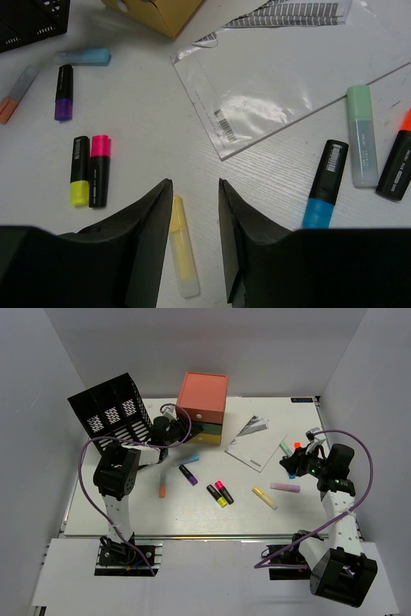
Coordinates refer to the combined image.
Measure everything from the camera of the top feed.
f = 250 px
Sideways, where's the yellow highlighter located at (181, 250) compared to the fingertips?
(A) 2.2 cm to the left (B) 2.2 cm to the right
A
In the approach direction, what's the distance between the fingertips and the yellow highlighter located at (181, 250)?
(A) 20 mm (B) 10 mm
A
